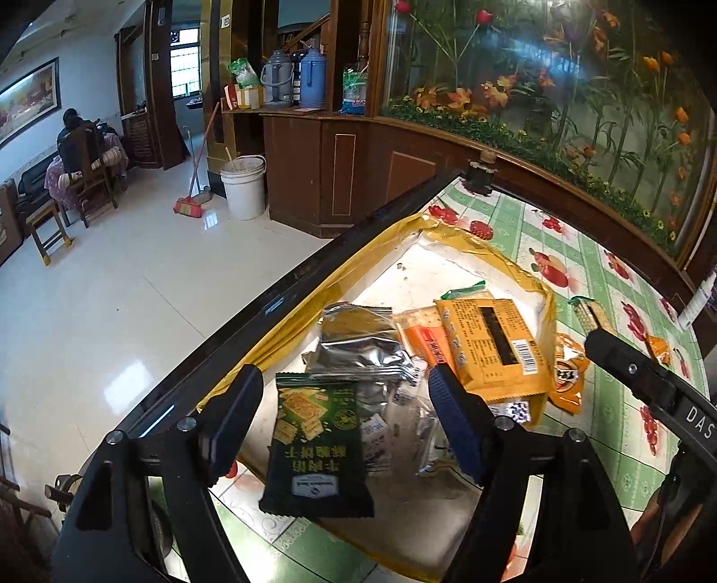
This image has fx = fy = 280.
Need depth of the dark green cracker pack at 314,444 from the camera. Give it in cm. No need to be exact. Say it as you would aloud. thirteen centimetres
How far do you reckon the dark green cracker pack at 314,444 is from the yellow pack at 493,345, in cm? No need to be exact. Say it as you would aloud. fourteen centimetres
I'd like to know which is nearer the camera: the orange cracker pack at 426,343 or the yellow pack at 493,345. the yellow pack
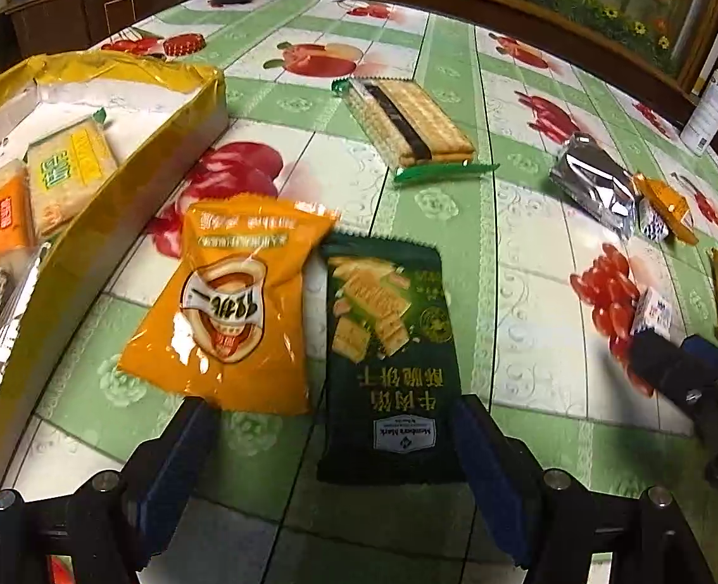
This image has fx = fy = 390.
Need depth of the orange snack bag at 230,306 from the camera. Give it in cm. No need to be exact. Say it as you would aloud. thirteen centimetres
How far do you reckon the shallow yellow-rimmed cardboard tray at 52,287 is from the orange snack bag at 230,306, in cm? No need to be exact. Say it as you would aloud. six centimetres
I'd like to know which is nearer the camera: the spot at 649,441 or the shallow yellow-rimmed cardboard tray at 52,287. the shallow yellow-rimmed cardboard tray at 52,287
